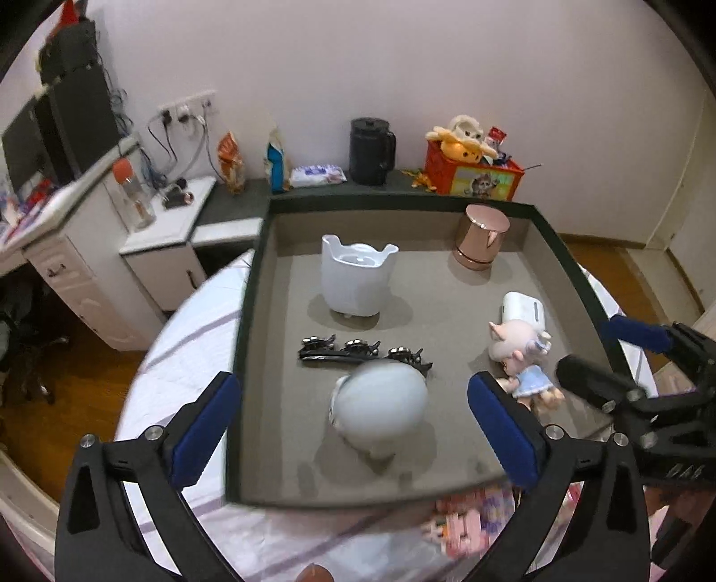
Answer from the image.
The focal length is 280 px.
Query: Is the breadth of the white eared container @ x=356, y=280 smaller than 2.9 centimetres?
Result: no
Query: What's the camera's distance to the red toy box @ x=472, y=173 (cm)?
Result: 79.8 centimetres
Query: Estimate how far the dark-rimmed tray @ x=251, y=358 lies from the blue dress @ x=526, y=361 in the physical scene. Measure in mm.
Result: 184 millimetres
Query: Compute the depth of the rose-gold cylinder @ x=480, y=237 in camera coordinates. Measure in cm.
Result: 22.6 centimetres
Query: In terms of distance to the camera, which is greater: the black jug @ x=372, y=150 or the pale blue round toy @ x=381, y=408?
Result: the black jug
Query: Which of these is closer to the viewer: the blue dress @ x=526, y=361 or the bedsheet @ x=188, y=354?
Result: the blue dress
